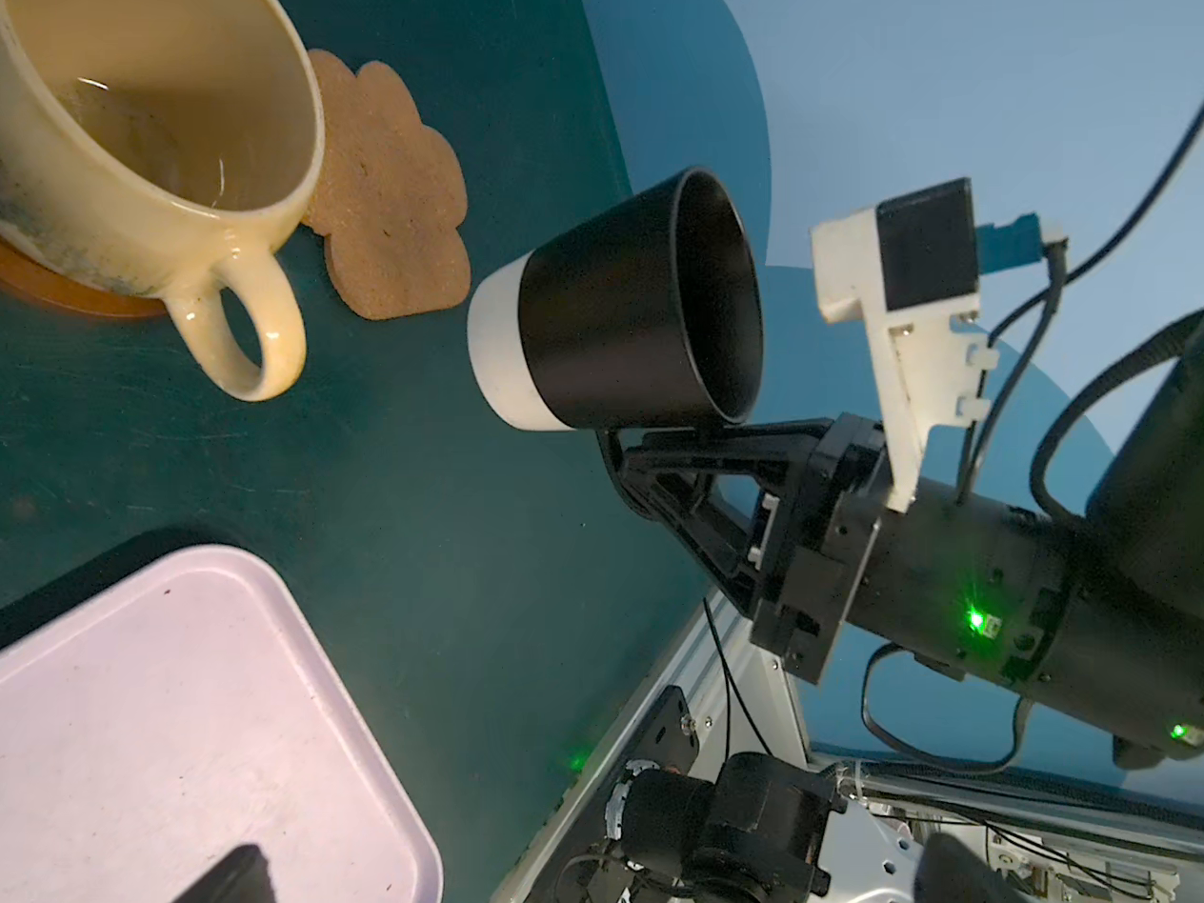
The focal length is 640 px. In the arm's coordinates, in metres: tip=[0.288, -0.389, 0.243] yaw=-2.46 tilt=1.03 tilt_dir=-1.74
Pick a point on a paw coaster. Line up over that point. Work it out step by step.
Paw coaster: pixel (390, 193)
Spot straight below the gripper: (101, 708)
Gap right in the picture ≈ 0.102 m
Gap up in the picture ≈ 0.230 m
Picture right, in the arm's axes = (cos(yaw), sin(yaw)) = (cos(-2.46), sin(-2.46)) = (-0.777, -0.630)
Picture up, in the arm's axes = (-sin(yaw), cos(yaw)) = (0.630, -0.777)
Move = gap right × picture right + gap up × picture up = 0.102 × (-0.777, -0.630) + 0.230 × (0.630, -0.777) = (0.066, -0.243) m
Target = tip + move = (0.288, -0.389) + (0.066, -0.243) = (0.354, -0.632) m
Length of the move = √(0.066² + (-0.243)²) = 0.252 m
Lined up before the move (within 0.02 m)? 0.252 ≥ 0.02, so no
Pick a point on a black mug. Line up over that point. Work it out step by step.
Black mug: pixel (616, 317)
Spot straight below the gripper: (101, 708)
Gap right in the picture ≈ 0.101 m
Gap up in the picture ≈ 0.128 m
Picture right, in the arm's axes = (cos(yaw), sin(yaw)) = (cos(-2.46), sin(-2.46)) = (-0.777, -0.630)
Picture up, in the arm's axes = (-sin(yaw), cos(yaw)) = (0.630, -0.777)
Move = gap right × picture right + gap up × picture up = 0.101 × (-0.777, -0.630) + 0.128 × (0.630, -0.777) = (0.002, -0.163) m
Target = tip + move = (0.288, -0.389) + (0.002, -0.163) = (0.290, -0.552) m
Length of the move = √(0.002² + (-0.163)²) = 0.163 m
Lined up before the move (within 0.02 m)? 0.163 ≥ 0.02, so no
